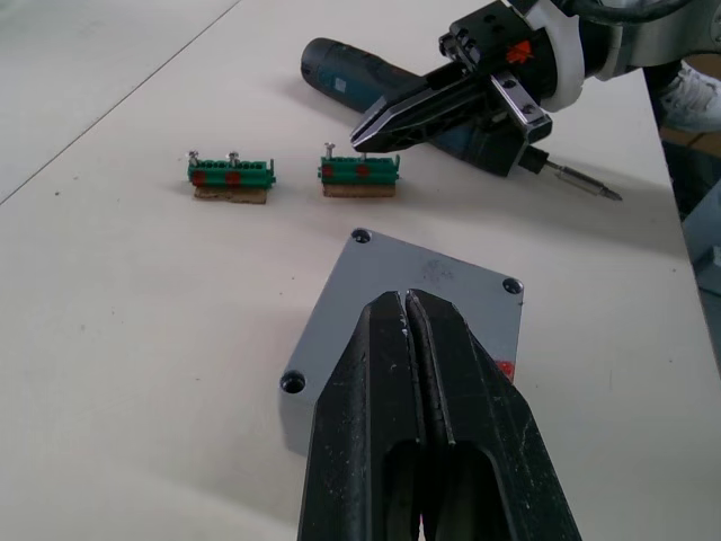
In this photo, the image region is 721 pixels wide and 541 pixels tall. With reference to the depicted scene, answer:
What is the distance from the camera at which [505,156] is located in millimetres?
280

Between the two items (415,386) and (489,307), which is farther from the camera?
(489,307)

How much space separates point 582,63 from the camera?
22.7 centimetres

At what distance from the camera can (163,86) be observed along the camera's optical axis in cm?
32.0

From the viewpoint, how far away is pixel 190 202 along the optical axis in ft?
0.841

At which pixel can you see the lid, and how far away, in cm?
[434,268], 17.7 cm

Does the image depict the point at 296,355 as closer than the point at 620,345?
Yes

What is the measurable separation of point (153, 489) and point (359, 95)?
25.9 cm

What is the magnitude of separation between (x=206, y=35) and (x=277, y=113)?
0.405 ft

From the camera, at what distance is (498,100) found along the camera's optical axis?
0.230 meters

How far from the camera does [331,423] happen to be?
6.2 cm

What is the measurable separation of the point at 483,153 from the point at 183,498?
0.813 feet

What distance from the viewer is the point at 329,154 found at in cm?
28.8

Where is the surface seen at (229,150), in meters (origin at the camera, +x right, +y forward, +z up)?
(-0.086, 0.286, 0.077)

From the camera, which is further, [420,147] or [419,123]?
[420,147]

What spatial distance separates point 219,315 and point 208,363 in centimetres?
2.6

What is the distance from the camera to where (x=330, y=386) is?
0.225 feet

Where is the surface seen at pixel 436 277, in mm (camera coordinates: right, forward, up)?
(29, 175, -3)
